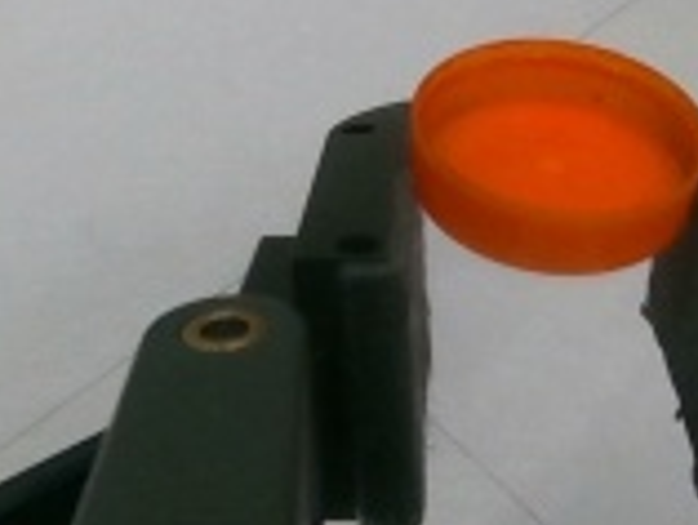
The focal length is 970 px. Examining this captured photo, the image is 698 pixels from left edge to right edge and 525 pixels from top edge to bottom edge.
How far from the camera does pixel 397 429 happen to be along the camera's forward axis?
83 millimetres

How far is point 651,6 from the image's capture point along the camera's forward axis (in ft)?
0.732

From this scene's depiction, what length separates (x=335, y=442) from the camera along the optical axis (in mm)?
85

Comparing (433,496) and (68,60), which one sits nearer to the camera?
(433,496)

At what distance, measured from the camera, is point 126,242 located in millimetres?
189

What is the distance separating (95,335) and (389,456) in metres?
0.105

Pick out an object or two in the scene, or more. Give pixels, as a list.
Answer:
- orange cap (562, 153)

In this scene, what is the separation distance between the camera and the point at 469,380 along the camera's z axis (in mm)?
168

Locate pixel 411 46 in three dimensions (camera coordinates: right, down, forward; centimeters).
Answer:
(1.5, -4.8, 21.8)

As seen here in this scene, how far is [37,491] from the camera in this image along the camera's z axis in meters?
0.077

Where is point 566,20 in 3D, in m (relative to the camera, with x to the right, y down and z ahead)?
(0.051, -0.056, 0.221)

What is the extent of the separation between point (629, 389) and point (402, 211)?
91mm

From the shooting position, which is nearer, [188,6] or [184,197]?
[184,197]

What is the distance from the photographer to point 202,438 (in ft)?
0.221

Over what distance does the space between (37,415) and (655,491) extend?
104mm

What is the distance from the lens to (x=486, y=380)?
0.168 m

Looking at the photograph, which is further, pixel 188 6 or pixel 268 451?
pixel 188 6

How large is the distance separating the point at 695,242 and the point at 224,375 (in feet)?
0.162
